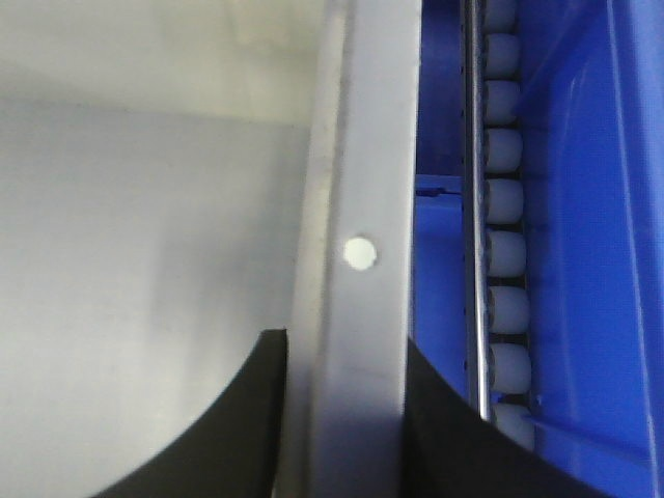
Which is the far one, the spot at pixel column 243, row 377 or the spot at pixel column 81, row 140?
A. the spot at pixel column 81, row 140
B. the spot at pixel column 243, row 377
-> A. the spot at pixel column 81, row 140
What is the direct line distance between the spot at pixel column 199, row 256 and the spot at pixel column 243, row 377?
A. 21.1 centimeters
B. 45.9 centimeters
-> A. 21.1 centimeters
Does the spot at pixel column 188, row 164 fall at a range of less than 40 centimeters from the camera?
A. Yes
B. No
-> A. Yes
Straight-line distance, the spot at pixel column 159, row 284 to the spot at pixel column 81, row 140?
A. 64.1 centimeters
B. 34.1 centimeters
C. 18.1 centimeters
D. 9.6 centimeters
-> D. 9.6 centimeters
